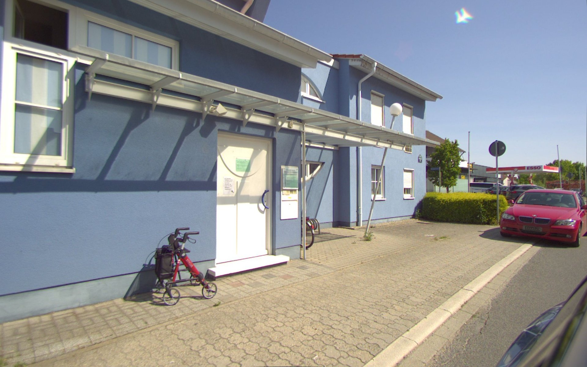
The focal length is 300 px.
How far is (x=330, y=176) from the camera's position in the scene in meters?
10.5

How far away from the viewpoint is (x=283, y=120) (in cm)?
548

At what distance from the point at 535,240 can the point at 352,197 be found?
5130 millimetres

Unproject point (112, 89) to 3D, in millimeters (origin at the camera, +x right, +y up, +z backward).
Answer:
(-2240, 1104, -3844)

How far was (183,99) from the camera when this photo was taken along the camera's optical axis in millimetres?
4456

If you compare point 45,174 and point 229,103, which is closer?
point 45,174

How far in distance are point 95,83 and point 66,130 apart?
644 mm

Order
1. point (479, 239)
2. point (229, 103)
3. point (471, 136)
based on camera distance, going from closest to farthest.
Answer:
point (229, 103) → point (479, 239) → point (471, 136)

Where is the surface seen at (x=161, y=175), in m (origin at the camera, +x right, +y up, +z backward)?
(-1.78, 0.06, -4.22)

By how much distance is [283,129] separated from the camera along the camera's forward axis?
18.9ft

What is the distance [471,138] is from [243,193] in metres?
29.1

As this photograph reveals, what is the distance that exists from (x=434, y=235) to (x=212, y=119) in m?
7.29

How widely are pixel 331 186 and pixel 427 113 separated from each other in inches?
294

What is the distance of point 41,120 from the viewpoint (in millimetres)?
3496

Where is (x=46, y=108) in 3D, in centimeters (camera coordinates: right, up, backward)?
(-284, 81, -355)

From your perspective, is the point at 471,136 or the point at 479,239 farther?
the point at 471,136

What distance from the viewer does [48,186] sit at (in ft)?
11.1

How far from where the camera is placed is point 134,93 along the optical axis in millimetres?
4008

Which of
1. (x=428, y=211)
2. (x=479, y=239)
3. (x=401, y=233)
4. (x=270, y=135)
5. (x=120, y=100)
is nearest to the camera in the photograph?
(x=120, y=100)

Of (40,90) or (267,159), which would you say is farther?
(267,159)

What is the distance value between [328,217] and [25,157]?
27.4 ft

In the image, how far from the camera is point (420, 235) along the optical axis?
8.93 metres

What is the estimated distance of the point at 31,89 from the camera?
3443 mm
